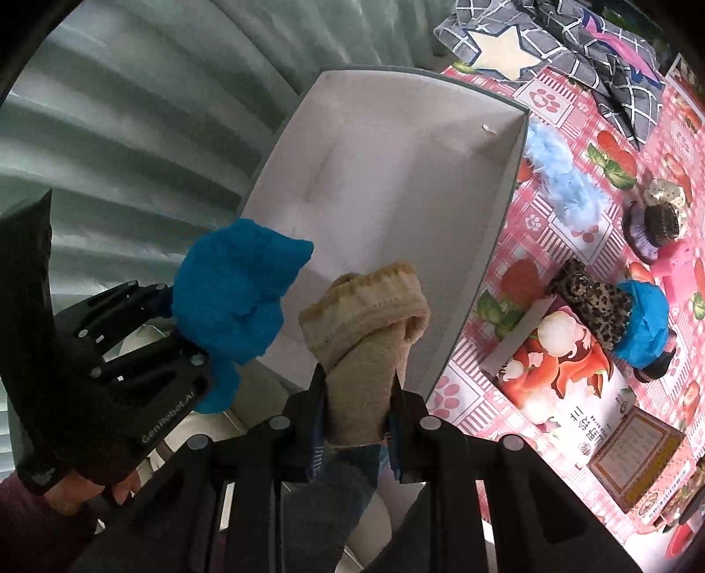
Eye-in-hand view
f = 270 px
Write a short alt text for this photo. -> Black grippers work with pieces of fabric over an open, empty box beside a cluttered table with a strawberry-patterned cloth.
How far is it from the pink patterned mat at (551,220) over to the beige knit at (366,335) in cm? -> 25.8
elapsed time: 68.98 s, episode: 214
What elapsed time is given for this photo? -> The elapsed time given is 68.98 s.
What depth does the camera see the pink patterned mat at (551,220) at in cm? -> 22.4
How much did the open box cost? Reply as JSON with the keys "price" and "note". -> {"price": null, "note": "The photo doesn't show what the box cost."}
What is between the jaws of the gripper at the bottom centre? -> It is holding a folded piece of beige fabric that looks like a sock.
